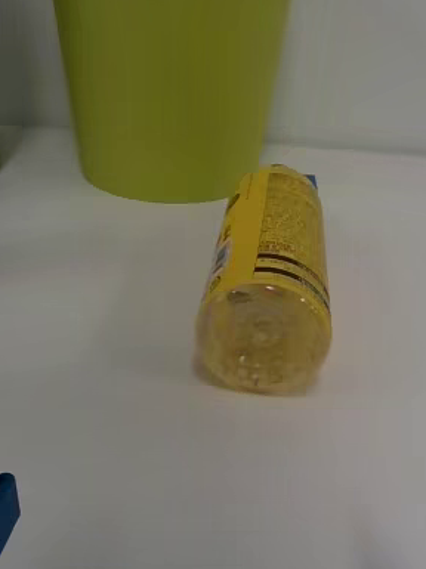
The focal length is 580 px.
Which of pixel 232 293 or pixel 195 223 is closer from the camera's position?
pixel 232 293

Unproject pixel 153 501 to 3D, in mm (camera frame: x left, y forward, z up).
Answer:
(24, 225, -86)

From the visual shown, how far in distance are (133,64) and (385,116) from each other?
11.96 inches

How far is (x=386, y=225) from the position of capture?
0.464 metres

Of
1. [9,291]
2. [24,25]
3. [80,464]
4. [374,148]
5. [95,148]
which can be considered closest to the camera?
[80,464]

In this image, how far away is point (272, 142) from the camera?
62.4 centimetres

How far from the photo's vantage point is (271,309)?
10.08 inches

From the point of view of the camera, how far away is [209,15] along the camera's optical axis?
1.303 ft

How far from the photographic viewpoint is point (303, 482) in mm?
236

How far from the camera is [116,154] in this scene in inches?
18.05

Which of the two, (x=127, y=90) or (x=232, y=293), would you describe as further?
(x=127, y=90)

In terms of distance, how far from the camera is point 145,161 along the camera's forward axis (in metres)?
0.453

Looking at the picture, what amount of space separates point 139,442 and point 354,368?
122mm

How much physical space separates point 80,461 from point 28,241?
0.204 m

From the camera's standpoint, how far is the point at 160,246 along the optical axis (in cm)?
40.7

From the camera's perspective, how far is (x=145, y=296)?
0.352 metres

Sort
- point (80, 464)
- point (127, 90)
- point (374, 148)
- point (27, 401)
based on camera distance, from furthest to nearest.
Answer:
1. point (374, 148)
2. point (127, 90)
3. point (27, 401)
4. point (80, 464)

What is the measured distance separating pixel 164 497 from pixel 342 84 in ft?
1.596

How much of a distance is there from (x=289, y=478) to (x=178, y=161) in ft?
0.927

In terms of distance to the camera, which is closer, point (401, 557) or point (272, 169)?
point (401, 557)

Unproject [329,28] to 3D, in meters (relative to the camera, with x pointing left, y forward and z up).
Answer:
(-0.111, 0.563, 0.245)

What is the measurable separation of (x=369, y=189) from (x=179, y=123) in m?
0.191

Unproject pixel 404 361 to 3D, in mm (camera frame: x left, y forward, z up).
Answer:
(-105, 312, -42)
